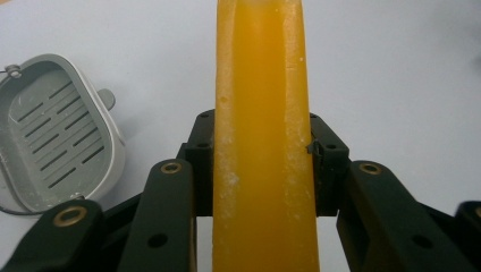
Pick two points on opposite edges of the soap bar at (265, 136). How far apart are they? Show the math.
Actual size ≈ 3.2 cm
Opposite edges: (214, 136), (310, 136)
Size in pixels = 310 - 214 = 96 px
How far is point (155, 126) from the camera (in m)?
0.237
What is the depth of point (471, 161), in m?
0.248
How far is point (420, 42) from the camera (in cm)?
29.5
